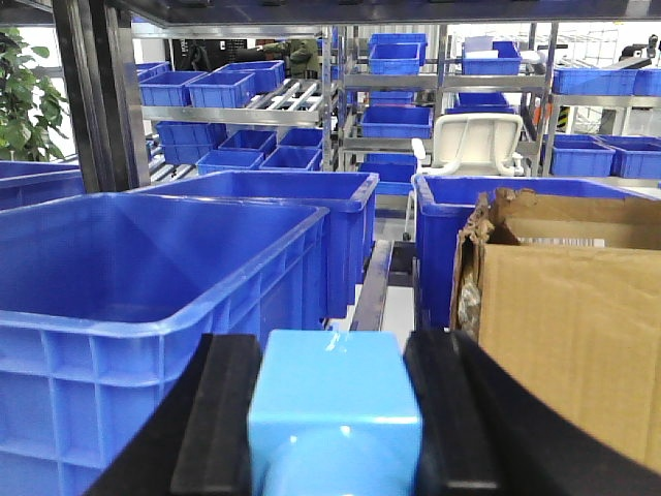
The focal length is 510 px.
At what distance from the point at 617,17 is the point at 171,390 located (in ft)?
3.127

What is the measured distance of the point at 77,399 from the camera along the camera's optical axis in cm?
26.7

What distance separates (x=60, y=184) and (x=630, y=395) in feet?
3.041

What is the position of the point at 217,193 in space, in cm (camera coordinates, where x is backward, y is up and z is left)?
(-103.7, 7.9, 22.8)

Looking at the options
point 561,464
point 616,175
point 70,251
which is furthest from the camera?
point 616,175

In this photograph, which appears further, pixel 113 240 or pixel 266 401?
pixel 113 240

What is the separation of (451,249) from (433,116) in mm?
2325

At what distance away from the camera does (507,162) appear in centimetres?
224.6

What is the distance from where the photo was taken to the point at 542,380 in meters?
0.335

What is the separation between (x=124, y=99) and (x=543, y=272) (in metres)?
0.734

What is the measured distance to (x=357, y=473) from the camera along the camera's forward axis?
8.2 centimetres

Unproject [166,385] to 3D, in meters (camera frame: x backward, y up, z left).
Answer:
(-0.263, -0.078, 0.083)

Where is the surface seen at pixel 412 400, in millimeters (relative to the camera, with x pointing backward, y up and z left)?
(-93, -30, -15)

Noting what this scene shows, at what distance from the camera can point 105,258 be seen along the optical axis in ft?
2.257

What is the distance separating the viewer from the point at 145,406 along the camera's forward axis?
26.2cm

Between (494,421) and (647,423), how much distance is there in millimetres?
306

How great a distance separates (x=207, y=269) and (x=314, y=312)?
0.164 m

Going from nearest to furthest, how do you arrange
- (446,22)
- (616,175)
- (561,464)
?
(561,464) → (446,22) → (616,175)

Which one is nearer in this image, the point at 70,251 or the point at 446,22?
the point at 70,251

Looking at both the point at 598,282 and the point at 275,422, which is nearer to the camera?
the point at 275,422

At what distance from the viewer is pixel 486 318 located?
339 mm

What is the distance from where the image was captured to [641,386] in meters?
0.320

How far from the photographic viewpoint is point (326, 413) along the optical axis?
0.293 feet
